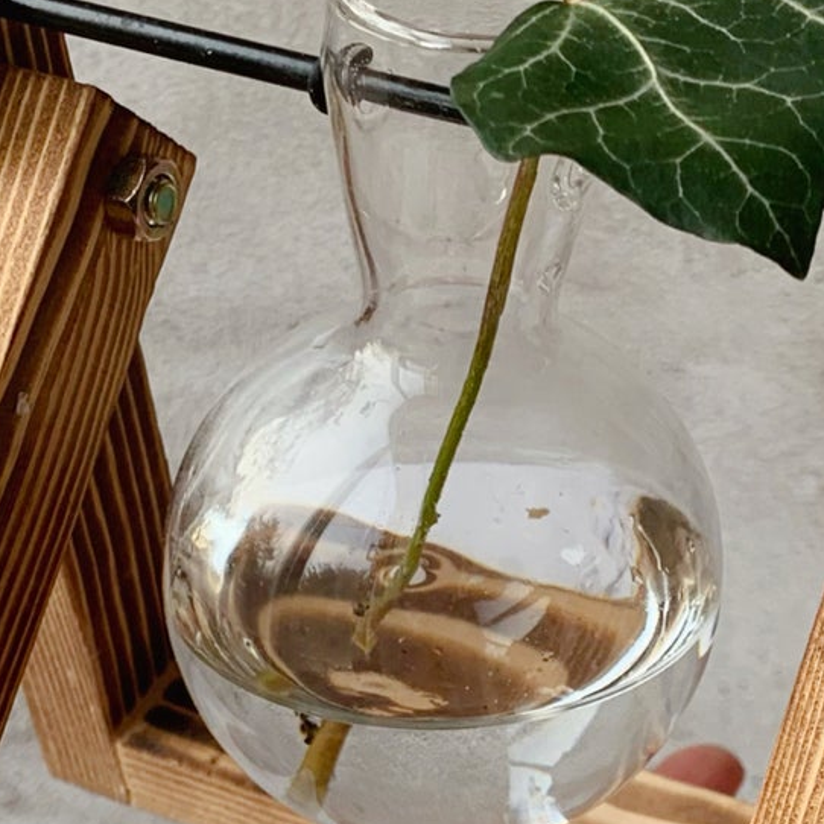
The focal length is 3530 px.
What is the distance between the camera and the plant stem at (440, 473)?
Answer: I'd estimate 0.393 m.
